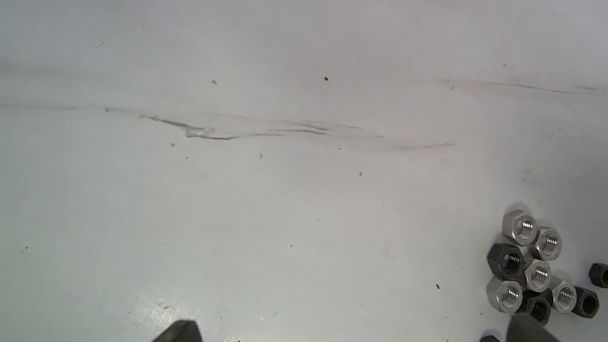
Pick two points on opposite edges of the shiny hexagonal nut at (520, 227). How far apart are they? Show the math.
Real size ≈ 2.8 cm
Endpoints: (503, 218), (535, 236)
Apparent size = √((535 - 503)² + (236 - 218)²) = 37 px
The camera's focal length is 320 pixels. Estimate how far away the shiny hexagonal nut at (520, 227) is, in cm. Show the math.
Distance from the camera = focal length × real size / apparent size = 320 × 2.8 / 37 = 24.2 cm
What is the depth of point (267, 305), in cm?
22.0
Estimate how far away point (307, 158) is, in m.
0.229
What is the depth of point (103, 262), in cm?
19.8
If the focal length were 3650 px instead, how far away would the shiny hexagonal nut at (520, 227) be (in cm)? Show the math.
Distance from the camera = focal length × real size / apparent size = 3650 × 2.8 / 37 = 276.2 cm
